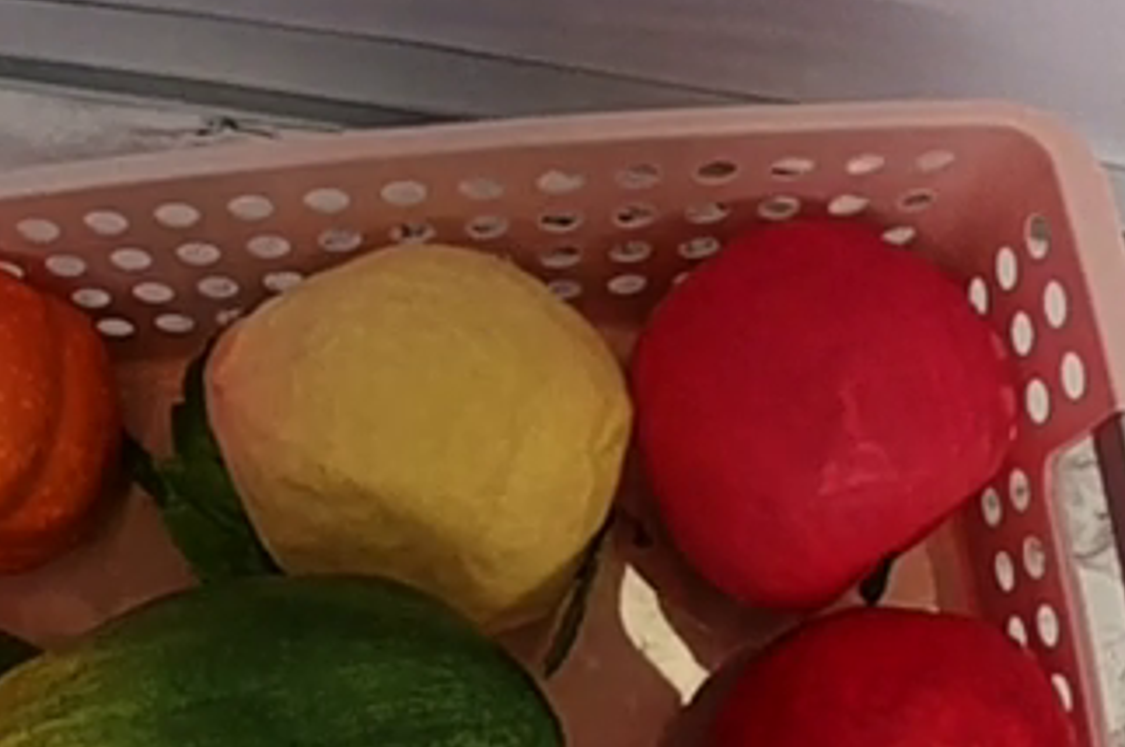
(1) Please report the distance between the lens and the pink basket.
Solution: The depth is 8.5 in.
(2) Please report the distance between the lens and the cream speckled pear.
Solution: The depth is 7.6 in.
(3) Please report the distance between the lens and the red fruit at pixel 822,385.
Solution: The depth is 8.3 in.
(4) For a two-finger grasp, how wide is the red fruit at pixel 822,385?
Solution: 2.8 in or so.
